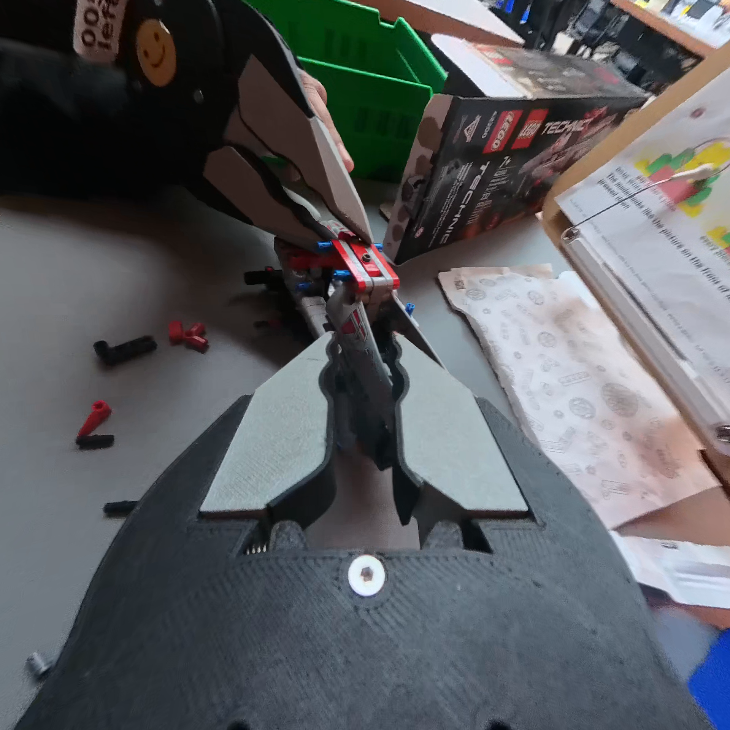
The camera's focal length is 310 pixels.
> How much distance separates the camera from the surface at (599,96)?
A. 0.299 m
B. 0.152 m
A. 0.299 m
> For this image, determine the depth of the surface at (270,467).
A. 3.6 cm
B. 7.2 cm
B. 7.2 cm
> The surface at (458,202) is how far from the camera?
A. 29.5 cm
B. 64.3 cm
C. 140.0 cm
A. 29.5 cm
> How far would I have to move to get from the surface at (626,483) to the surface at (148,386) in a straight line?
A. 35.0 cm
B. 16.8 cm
A. 35.0 cm
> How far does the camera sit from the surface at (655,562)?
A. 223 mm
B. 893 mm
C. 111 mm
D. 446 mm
A. 223 mm
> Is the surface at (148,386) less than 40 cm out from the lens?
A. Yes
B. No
A. Yes
